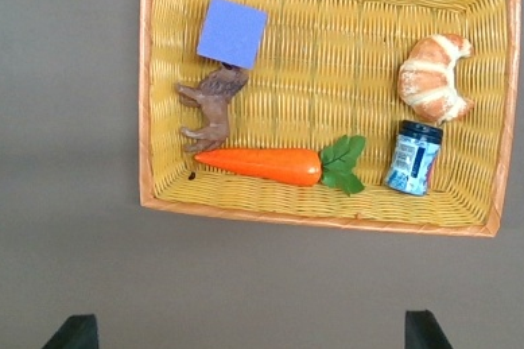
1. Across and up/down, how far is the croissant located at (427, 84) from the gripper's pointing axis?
Move 16.5 centimetres to the right and 6.2 centimetres up.
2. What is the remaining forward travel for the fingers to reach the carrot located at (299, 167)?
42.2 centimetres in the pointing direction.
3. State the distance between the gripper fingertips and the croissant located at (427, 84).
The gap is 44.4 centimetres.
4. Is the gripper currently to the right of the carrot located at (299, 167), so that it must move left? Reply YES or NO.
NO
